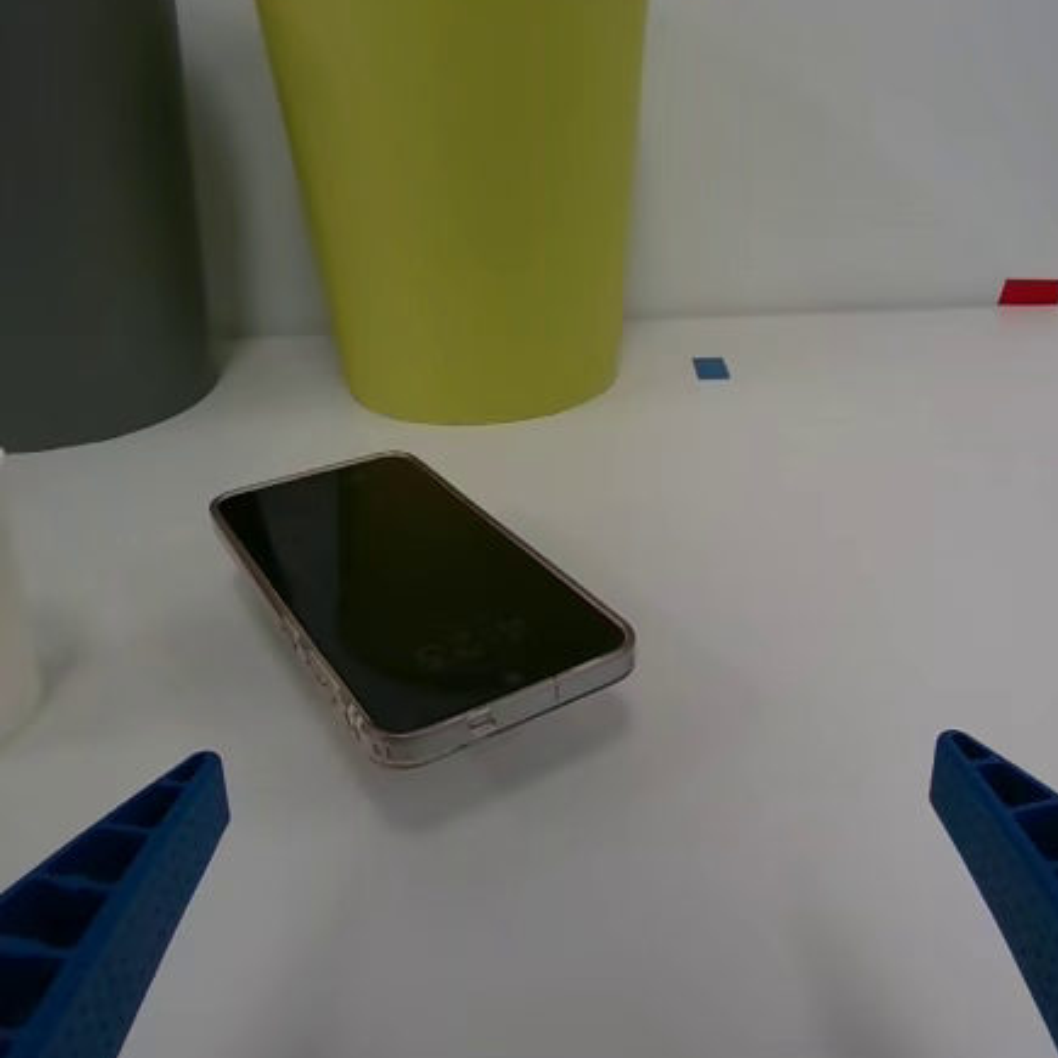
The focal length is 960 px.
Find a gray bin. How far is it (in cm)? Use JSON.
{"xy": [103, 300], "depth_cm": 46.8}
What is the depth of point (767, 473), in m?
0.443
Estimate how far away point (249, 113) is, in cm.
57.9
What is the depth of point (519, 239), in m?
0.455
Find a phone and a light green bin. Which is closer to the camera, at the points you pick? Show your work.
Phone: pixel (419, 618), depth ≈ 27.3 cm
Light green bin: pixel (463, 147), depth ≈ 42.7 cm
Depths: 27.3 < 42.7
Closer: phone
